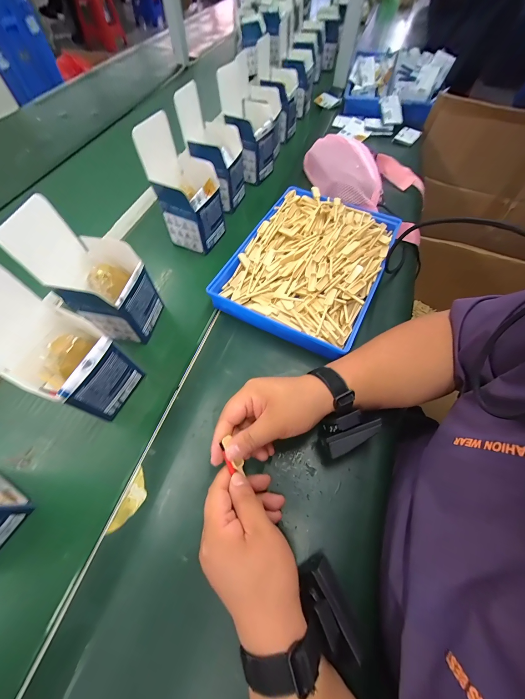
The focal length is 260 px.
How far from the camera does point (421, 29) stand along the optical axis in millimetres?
1163

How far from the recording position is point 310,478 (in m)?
0.318

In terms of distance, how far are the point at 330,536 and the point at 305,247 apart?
1.342 feet

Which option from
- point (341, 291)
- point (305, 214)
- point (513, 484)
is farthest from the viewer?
point (305, 214)

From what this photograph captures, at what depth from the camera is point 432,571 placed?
0.213 metres

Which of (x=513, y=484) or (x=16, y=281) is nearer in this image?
(x=513, y=484)

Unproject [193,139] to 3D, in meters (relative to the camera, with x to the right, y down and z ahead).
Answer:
(-0.125, -0.382, 0.472)

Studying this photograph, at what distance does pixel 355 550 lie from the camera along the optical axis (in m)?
0.289

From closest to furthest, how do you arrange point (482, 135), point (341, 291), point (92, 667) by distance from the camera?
point (92, 667)
point (341, 291)
point (482, 135)

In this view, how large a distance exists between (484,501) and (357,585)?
0.163 meters

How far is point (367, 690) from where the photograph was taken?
219 millimetres

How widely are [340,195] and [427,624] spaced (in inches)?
24.37

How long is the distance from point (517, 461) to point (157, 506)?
0.348 metres

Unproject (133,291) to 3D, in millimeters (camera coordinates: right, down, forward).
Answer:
(-176, -80, 354)

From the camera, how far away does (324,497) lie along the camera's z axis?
0.308 metres

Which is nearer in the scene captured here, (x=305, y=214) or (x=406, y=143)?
(x=305, y=214)

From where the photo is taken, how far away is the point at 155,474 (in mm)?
321

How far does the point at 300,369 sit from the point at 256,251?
22.4 centimetres

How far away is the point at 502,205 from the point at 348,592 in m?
1.116

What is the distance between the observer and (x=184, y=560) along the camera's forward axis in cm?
28.7

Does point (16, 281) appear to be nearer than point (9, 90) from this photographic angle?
Yes

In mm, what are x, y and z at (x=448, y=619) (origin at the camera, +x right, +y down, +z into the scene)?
(134, 195, 188)

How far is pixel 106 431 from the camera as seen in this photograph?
1.324ft
